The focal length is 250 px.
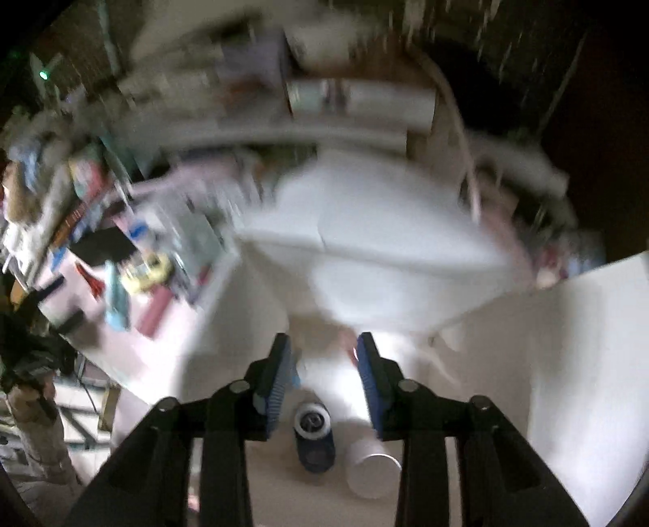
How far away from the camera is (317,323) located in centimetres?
23.1

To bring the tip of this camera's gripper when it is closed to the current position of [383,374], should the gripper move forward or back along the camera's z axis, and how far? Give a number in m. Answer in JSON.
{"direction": "back", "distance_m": 0.046}

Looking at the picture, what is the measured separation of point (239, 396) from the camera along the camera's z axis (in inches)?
2.83

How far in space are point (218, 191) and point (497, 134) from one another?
1.547 feet

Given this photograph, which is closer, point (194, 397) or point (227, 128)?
point (194, 397)

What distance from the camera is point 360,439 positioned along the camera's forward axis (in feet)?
0.613

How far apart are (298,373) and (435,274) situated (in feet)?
0.511

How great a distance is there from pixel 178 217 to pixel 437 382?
262 mm

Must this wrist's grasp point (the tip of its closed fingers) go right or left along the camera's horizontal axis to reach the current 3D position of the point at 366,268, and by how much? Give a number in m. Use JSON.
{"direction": "right", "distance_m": 0.019}

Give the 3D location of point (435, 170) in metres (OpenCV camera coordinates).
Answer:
(0.124, -0.116, 0.241)

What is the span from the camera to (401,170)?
212 mm

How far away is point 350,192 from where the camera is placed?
134 millimetres

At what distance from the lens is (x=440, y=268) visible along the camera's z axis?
0.354ft

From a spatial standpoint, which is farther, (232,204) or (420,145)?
(232,204)

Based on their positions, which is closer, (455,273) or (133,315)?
(455,273)

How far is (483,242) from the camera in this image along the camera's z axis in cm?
11.4

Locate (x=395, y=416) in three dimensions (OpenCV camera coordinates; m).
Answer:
(0.022, 0.044, 0.066)

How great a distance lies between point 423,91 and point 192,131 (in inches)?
11.12

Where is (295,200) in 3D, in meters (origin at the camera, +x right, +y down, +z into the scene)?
(-0.016, -0.040, 0.130)

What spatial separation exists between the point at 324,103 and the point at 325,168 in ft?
0.376

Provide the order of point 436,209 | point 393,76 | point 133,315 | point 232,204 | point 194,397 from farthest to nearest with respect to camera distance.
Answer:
point 232,204
point 133,315
point 393,76
point 436,209
point 194,397

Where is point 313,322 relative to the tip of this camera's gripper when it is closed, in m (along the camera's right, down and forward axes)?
(-0.012, 0.008, 0.102)

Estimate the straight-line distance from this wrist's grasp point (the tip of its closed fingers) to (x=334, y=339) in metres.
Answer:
0.103

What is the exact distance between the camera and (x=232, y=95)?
0.249 meters

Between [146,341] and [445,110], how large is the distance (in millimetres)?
402

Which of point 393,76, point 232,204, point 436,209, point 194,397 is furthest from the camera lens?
point 232,204

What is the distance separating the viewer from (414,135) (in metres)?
0.219
